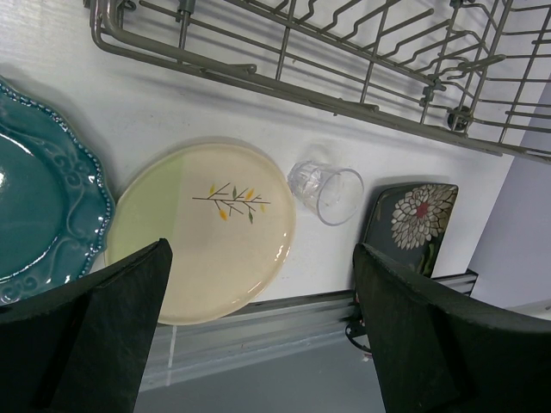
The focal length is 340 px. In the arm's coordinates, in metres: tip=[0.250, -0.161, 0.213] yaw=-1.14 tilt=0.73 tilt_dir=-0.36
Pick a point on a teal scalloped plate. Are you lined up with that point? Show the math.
Teal scalloped plate: pixel (56, 201)
Spot straight below the gripper: (151, 155)
Error right in the image ≈ -0.082 m
Error up in the image ≈ -0.027 m
Image right, in the arm's axes = (cos(yaw), sin(yaw)) = (cos(-1.14), sin(-1.14)) = (0.418, -0.909)
Image up, in the arm's axes = (-sin(yaw), cos(yaw)) = (0.909, 0.418)
Move = error right * image right + error up * image up = -0.082 * (0.418, -0.909) + (-0.027) * (0.909, 0.418) = (-0.059, 0.063) m
New position = tip + move = (0.250, -0.161) + (-0.059, 0.063) = (0.191, -0.098) m
Length of the move = sqrt((-0.059)^2 + 0.063^2) = 0.086 m
Lined up (within 0.02 m)? 0.086 >= 0.02, so no
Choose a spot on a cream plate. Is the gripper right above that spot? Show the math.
Cream plate: pixel (215, 198)
Spot straight below the gripper: (151, 155)
Error right in the image ≈ 0.058 m
Error up in the image ≈ -0.052 m
Image right, in the arm's axes = (cos(yaw), sin(yaw)) = (cos(-1.14), sin(-1.14)) = (0.418, -0.909)
Image up, in the arm's axes = (-sin(yaw), cos(yaw)) = (0.909, 0.418)
Move = error right * image right + error up * image up = 0.058 * (0.418, -0.909) + (-0.052) * (0.909, 0.418) = (-0.023, -0.074) m
New position = tip + move = (0.250, -0.161) + (-0.023, -0.074) = (0.227, -0.235) m
Length of the move = sqrt((-0.023)^2 + (-0.074)^2) = 0.077 m
Lined up (within 0.02 m)? 0.077 >= 0.02, so no
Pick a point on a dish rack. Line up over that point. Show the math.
Dish rack: pixel (411, 66)
Spot straight below the gripper: (151, 155)
Error right in the image ≈ 0.325 m
Error up in the image ≈ 0.078 m
Image right, in the arm's axes = (cos(yaw), sin(yaw)) = (cos(-1.14), sin(-1.14)) = (0.418, -0.909)
Image up, in the arm's axes = (-sin(yaw), cos(yaw)) = (0.909, 0.418)
Move = error right * image right + error up * image up = 0.325 * (0.418, -0.909) + 0.078 * (0.909, 0.418) = (0.207, -0.263) m
New position = tip + move = (0.250, -0.161) + (0.207, -0.263) = (0.457, -0.424) m
Length of the move = sqrt(0.207^2 + (-0.263)^2) = 0.335 m
Lined up already (within 0.02 m)? 0.335 >= 0.02, so no
